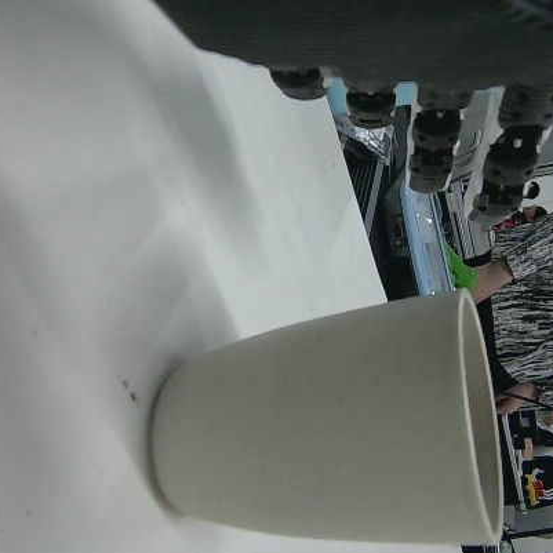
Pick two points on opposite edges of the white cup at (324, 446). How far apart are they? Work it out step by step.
Actual size ≈ 6.4 cm
Edge pixels: (311, 322), (335, 538)
Apparent size = √((335 − 311)² + (538 − 322)²) = 217 px
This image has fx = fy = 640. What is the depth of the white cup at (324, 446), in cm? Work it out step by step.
Distance from the camera = focal length × actual size / apparent size = 640 × 6.4 / 217 = 18.9 cm
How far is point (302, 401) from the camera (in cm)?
18.1
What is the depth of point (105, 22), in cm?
21.8
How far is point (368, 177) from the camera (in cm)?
69.4
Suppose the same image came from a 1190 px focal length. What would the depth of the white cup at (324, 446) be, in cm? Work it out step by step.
Distance from the camera = focal length × actual size / apparent size = 1190 × 6.4 / 217 = 35.1 cm
